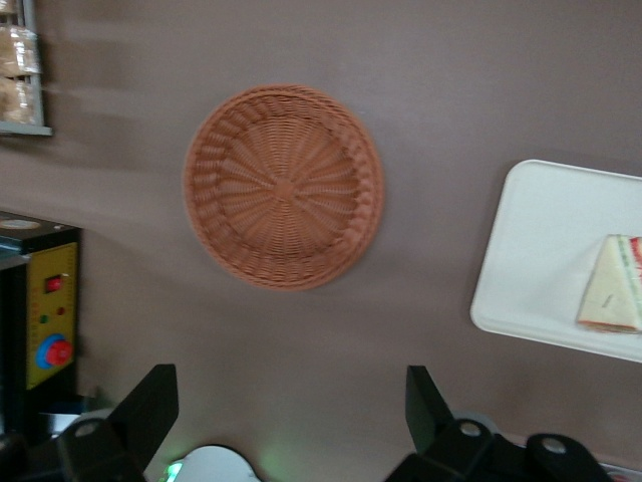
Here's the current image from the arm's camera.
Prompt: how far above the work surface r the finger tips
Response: 18.0in.

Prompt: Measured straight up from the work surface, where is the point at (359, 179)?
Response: 1.1in.

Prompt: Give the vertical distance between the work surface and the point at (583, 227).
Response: 0.0in.

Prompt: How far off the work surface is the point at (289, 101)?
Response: 1.7in.

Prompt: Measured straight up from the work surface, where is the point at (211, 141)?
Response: 1.6in.

